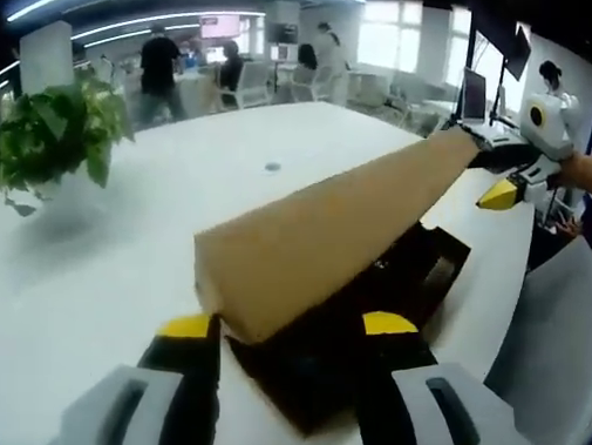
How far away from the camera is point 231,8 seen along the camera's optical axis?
148.95 inches

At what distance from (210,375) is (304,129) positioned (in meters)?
0.87

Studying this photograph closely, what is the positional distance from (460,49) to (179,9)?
563.7 centimetres

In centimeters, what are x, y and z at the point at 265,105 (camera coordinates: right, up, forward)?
(-36.6, 142.0, 276.1)

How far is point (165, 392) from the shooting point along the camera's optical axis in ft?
0.17

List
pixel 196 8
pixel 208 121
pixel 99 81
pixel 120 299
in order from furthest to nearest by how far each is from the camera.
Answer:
pixel 196 8 > pixel 208 121 > pixel 99 81 > pixel 120 299

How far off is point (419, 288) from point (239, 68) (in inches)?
104.78

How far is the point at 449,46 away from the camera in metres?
3.08

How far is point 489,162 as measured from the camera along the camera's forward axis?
0.23m

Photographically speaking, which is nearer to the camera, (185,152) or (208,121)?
(185,152)

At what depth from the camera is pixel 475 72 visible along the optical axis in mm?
731

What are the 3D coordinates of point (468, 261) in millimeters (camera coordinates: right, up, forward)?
(315, -77, 371)

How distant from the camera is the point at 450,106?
2013mm

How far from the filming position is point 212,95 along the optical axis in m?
2.55

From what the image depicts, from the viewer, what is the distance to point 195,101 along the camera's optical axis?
255.2 cm

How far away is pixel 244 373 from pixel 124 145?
85.6 centimetres

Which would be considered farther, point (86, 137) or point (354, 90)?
point (354, 90)

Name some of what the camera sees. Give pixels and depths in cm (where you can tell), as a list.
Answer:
- white table (81, 277): 28.3 cm
- lid (338, 229)
